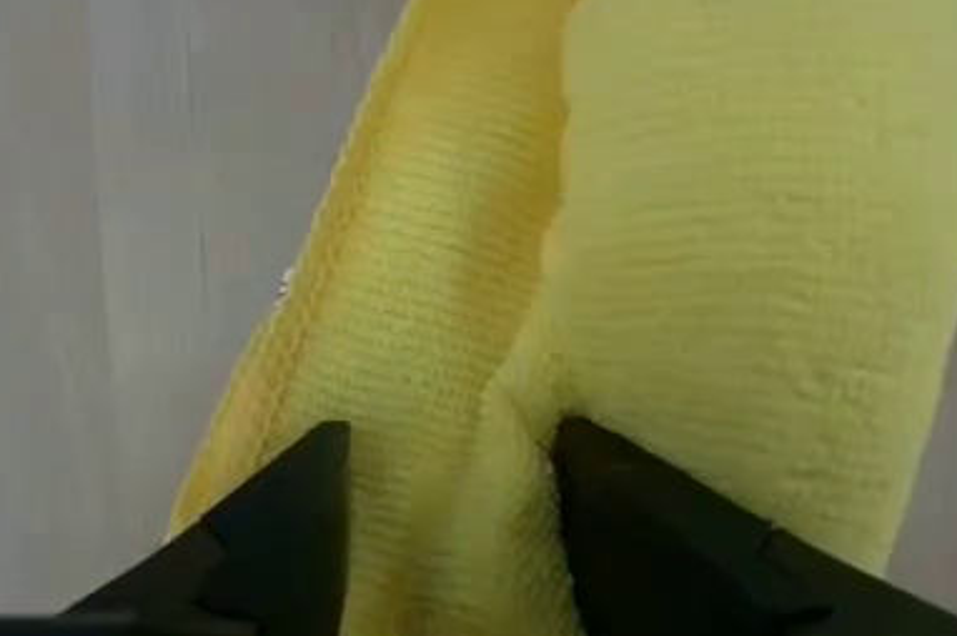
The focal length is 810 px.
side-to-side offset of the yellow cloth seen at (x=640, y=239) from fingertips
[inches]
0.8 inches to the right
